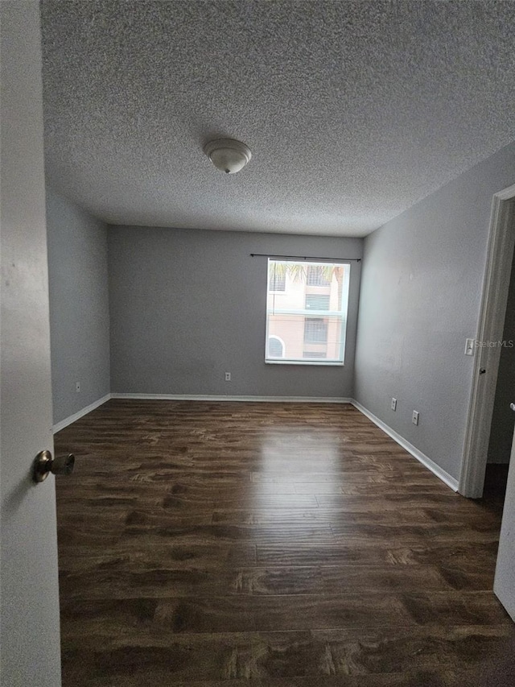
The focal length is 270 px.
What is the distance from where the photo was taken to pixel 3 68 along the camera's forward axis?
446mm

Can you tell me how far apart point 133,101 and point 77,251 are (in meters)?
2.18

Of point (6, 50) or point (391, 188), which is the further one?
point (391, 188)

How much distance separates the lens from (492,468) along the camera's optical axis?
2.38 m

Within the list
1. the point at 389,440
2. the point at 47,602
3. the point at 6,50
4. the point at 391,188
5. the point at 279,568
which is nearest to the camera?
the point at 6,50

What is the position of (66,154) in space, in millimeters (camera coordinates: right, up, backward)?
(-1449, 1434, -2035)

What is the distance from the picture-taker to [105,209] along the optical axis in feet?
10.4

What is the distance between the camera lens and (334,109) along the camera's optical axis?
4.92 feet

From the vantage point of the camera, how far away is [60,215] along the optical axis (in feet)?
9.27

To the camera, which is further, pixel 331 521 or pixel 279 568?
pixel 331 521

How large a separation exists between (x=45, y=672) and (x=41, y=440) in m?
0.55

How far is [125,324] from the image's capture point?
3898mm

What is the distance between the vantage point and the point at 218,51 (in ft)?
3.96

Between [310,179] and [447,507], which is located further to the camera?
[310,179]

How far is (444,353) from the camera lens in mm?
2219

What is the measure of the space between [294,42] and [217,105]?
53cm

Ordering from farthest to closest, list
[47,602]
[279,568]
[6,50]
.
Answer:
[279,568], [47,602], [6,50]

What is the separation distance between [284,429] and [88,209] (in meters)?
3.48

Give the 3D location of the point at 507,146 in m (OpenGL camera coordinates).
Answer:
(1.59, 1.25, -1.71)

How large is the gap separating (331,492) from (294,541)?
55 cm

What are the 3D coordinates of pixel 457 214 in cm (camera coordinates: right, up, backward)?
(158, 102, -212)

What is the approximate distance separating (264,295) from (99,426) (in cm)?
265

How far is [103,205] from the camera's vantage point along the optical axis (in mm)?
3061
